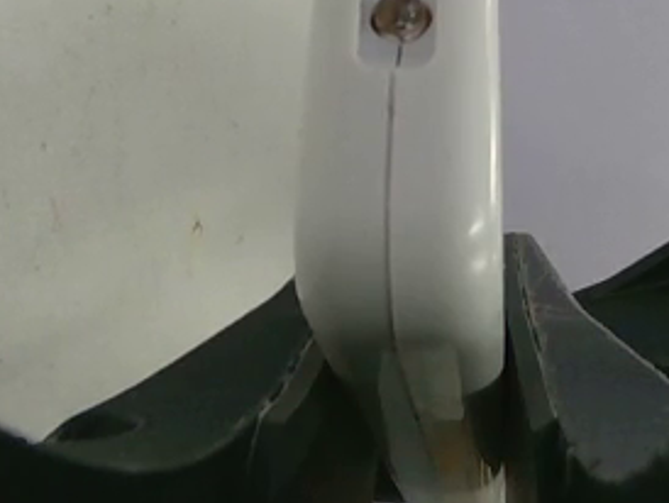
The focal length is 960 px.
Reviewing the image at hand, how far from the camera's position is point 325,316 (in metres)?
0.078

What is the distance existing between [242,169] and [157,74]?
91 millimetres

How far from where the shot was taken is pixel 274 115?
505mm

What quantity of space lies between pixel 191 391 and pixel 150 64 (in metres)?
0.308

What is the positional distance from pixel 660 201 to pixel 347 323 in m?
0.765

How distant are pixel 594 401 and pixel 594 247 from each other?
76.2 cm

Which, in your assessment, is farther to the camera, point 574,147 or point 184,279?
point 574,147

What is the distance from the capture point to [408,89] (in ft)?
0.255

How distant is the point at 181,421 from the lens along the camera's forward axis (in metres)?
0.078

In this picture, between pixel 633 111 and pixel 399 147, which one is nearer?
pixel 399 147

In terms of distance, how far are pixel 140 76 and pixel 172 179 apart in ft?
0.151

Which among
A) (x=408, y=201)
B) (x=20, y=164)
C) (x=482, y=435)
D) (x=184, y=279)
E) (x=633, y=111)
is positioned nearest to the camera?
(x=408, y=201)

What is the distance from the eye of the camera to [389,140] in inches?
2.99

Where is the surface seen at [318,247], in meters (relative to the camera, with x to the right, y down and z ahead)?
(-0.001, 0.000, 0.076)

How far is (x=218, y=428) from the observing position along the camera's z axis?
2.93 inches

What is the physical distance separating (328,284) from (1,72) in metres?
0.243

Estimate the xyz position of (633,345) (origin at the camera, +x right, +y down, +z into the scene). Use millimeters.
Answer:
(57, 18, 181)

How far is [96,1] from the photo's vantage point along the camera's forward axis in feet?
1.111

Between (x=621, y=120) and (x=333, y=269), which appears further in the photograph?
(x=621, y=120)

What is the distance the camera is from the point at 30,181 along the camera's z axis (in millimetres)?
309

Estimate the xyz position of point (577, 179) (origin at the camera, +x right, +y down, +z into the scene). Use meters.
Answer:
(0.209, -0.061, 0.808)

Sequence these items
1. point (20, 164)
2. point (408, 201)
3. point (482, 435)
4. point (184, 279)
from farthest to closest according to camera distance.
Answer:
point (184, 279) > point (20, 164) > point (482, 435) > point (408, 201)

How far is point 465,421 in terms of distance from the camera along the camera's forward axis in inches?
3.88
